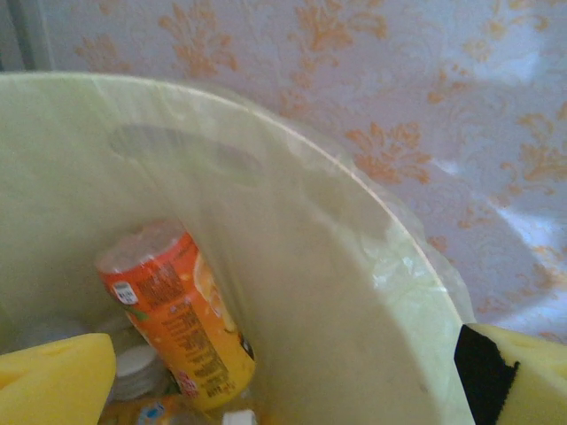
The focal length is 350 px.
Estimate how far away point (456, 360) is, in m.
0.09
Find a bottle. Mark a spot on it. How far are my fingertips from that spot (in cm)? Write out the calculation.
Where the fingertips would meet: at (283, 342), depth ≈ 9.4 cm
Bottle: at (156, 274), depth ≈ 19.8 cm
Ahead = object depth - fingertip depth = 19.8 - 9.4 = 10.4 cm
Right of the fingertips ≈ -7.1 cm
Down from the fingertips ≈ 0.0 cm
Distance = √(ahead² + right² + down²) = √(10.4² + (-7.1)² + 0.0²) = 12.6 cm
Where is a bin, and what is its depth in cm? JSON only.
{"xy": [351, 310], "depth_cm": 19.6}
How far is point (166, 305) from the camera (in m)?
0.20
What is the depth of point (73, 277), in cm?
24.5
